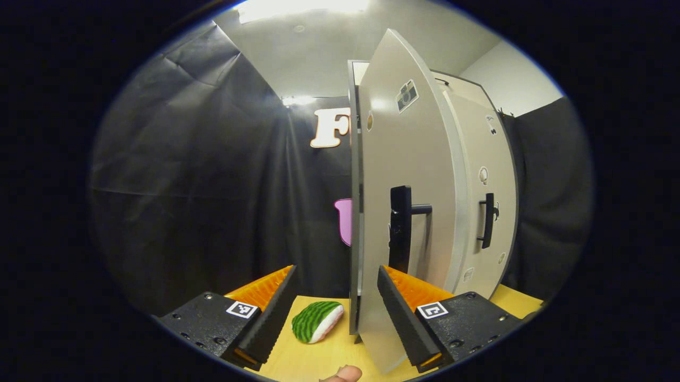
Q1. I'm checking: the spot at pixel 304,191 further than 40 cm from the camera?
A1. yes

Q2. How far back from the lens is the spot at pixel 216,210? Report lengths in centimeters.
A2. 40.8 cm

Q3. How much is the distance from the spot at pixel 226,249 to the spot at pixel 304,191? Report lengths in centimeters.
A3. 55.7 cm

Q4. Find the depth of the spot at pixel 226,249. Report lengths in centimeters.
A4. 43.2 cm

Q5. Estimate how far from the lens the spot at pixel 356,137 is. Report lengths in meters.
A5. 0.351 m

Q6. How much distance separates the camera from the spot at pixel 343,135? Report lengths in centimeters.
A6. 87.8 cm

